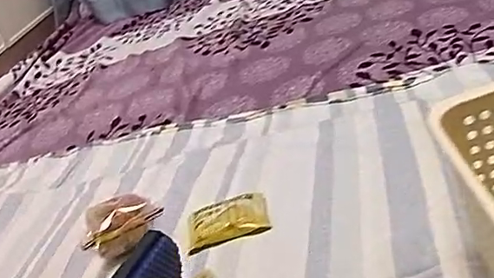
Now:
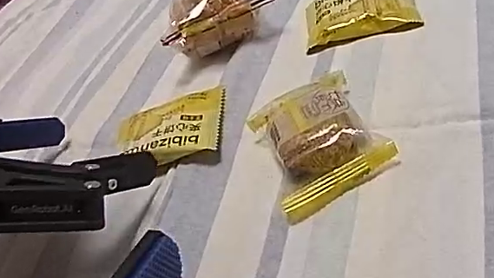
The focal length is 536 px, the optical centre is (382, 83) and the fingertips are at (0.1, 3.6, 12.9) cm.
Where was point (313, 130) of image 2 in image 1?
out of view
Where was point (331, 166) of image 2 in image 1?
out of view
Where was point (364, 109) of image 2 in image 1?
out of view
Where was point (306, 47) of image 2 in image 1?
[188, 249]
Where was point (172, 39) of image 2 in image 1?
[89, 246]
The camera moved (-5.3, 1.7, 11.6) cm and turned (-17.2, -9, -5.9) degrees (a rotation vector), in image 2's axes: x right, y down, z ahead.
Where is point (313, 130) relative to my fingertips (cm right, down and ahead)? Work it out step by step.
In image 1: out of view, so can't triangulate
Depth by eye ≈ 24.4 cm
Right of the camera = (x − centre x) × depth ÷ focal length = (313 − 382) × 24.4 ÷ 536 = -3.1 cm
Down from the camera = (y − centre y) × depth ÷ focal length = (130 − 83) × 24.4 ÷ 536 = 2.1 cm
From the fingertips = (right, down, depth) − fingertips = (-3.1, 2.1, 24.4) − (0.1, 3.6, 12.9) = (-3.2, -1.5, 11.5) cm
Between the fingers? no
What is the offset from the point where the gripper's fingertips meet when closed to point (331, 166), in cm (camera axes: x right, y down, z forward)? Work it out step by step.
In image 1: out of view, so can't triangulate
Depth by eye ≈ 24.4 cm
Right of the camera = (x − centre x) × depth ÷ focal length = (331 − 382) × 24.4 ÷ 536 = -2.3 cm
Down from the camera = (y − centre y) × depth ÷ focal length = (166 − 83) × 24.4 ÷ 536 = 3.8 cm
From the fingertips = (right, down, depth) − fingertips = (-2.3, 3.8, 24.4) − (0.1, 3.6, 12.9) = (-2.4, 0.2, 11.5) cm
Between the fingers? no
